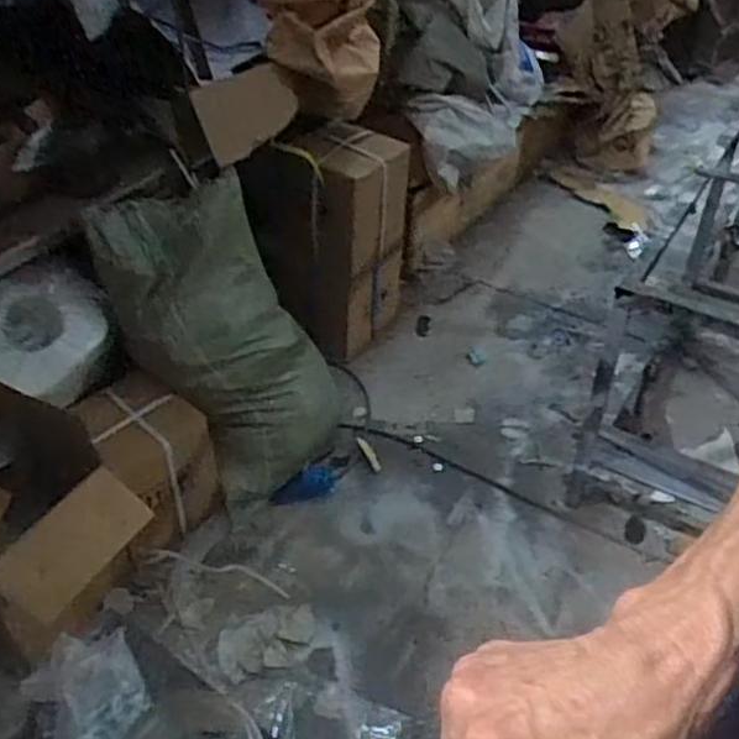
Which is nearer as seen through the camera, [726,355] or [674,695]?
[674,695]

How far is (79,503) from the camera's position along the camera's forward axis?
4.389 ft

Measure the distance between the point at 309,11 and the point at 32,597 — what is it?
4.363ft

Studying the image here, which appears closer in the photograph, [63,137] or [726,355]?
[63,137]

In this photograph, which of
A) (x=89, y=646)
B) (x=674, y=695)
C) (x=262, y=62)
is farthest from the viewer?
(x=262, y=62)

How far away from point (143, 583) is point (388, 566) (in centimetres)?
51.6

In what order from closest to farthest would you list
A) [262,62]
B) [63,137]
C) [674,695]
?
[674,695]
[63,137]
[262,62]

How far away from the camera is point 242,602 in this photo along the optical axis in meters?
1.60

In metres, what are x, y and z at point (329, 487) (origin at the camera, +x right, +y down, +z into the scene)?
(-0.095, 0.278, 1.837)

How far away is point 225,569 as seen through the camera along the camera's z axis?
163.6 centimetres

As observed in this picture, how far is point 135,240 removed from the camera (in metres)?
1.52

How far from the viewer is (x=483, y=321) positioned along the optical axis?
7.724ft

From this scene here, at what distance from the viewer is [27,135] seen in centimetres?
138.8

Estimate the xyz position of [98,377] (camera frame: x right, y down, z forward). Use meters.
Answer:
(-0.550, 0.016, 1.579)

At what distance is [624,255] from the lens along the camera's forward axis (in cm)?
261.3

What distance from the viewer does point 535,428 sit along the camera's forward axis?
199.7cm

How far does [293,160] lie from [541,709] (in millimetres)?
1650

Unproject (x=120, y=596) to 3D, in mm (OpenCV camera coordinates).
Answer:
(-511, 465, 1600)

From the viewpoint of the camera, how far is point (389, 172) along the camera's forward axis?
2019mm

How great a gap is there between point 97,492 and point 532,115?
1.96 meters

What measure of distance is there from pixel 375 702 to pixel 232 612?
339 millimetres

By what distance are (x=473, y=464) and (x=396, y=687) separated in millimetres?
606

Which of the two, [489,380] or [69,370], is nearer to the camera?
[69,370]
